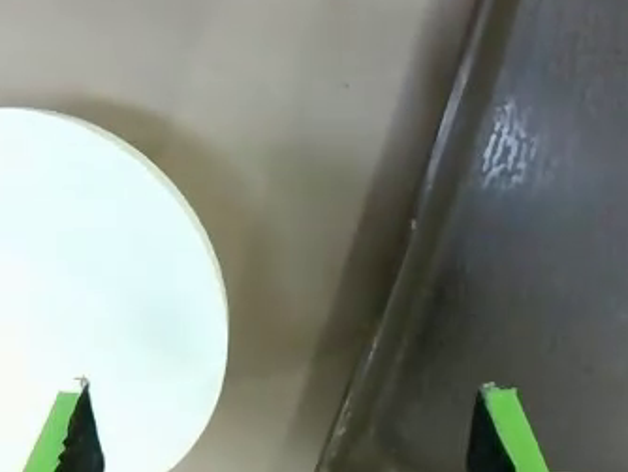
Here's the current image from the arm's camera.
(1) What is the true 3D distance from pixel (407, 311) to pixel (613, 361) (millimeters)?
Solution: Pixel (407, 311) and pixel (613, 361) are 78 mm apart.
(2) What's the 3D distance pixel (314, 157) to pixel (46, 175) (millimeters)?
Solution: The distance separating pixel (314, 157) and pixel (46, 175) is roughly 81 mm.
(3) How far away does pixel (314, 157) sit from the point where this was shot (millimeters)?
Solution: From the lens, pixel (314, 157) is about 200 mm away.
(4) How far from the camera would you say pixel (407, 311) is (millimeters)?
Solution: In this image, the depth of pixel (407, 311) is roughly 210 mm.
